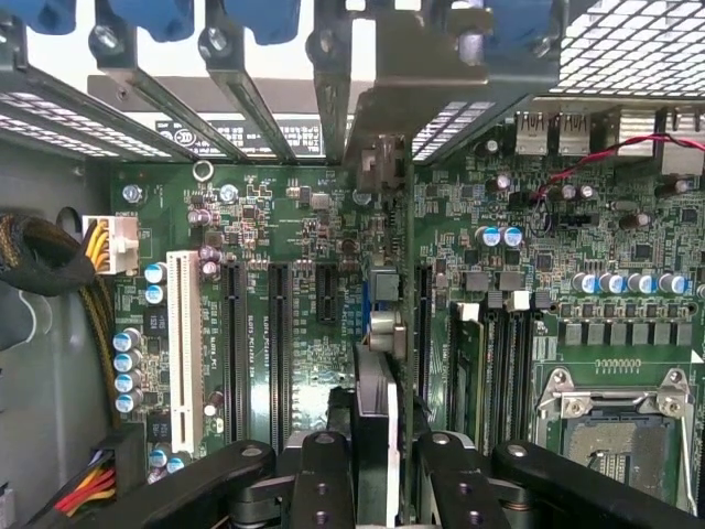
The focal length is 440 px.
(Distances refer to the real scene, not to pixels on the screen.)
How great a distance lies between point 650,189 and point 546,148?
5.9 cm

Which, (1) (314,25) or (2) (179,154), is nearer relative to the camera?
(1) (314,25)

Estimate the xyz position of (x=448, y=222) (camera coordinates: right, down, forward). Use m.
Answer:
(0.043, -0.021, 0.194)

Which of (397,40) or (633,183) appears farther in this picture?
(633,183)

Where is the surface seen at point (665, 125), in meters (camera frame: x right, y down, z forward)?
(0.120, -0.055, 0.164)

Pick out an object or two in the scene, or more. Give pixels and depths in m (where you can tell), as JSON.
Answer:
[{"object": "metal slot covers", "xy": [237, 99], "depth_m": 0.102}, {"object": "gpu", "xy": [373, 386]}, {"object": "green motherboard", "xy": [299, 231], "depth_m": 0.192}]

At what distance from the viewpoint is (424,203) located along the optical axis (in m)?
0.193

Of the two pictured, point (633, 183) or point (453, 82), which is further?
point (633, 183)

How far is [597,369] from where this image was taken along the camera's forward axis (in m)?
0.201

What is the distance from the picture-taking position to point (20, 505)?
0.147 metres

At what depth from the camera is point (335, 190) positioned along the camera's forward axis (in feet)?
0.627

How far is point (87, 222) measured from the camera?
0.165m

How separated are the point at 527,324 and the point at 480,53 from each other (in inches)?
5.50

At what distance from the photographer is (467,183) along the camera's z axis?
0.193 metres

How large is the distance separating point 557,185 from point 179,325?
17.5 cm

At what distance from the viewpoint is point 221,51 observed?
0.080 meters

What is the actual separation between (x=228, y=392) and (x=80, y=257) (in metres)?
0.084

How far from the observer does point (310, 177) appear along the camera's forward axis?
0.191 metres
